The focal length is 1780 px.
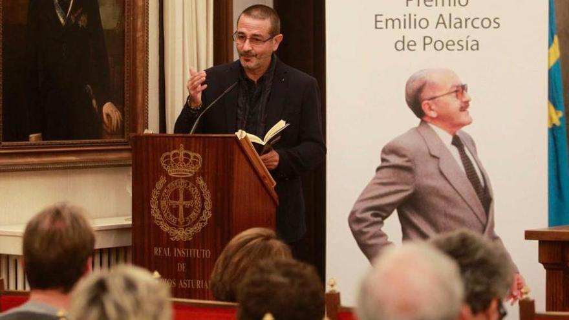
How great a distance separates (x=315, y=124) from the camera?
9169 mm

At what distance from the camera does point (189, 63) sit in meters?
11.4

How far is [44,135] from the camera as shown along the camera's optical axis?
1013cm

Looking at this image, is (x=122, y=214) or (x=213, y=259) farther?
(x=122, y=214)

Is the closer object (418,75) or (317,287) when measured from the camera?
(317,287)

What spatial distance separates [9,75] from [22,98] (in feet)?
0.71

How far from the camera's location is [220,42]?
11.8m

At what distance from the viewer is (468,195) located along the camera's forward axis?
30.1 feet

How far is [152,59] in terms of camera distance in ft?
37.2

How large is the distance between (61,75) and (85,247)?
19.5 ft

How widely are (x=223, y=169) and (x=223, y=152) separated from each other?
0.08 meters

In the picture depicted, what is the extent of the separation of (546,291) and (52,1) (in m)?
3.35

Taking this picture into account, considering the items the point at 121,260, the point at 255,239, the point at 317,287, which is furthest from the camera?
the point at 121,260

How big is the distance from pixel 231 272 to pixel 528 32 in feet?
14.5

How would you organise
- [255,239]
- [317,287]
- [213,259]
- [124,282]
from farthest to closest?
[213,259]
[255,239]
[317,287]
[124,282]

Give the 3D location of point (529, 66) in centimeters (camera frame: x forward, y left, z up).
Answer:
(916, -126, 48)

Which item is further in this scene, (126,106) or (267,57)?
(126,106)

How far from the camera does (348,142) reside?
375 inches

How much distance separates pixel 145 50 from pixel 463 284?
24.4 feet

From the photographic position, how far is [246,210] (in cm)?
825

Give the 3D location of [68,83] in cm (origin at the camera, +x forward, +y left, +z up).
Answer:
(1034, 126, 45)

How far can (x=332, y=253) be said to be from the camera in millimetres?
9521

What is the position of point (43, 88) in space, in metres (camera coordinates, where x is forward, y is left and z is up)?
(10.12, 1.37, 0.41)
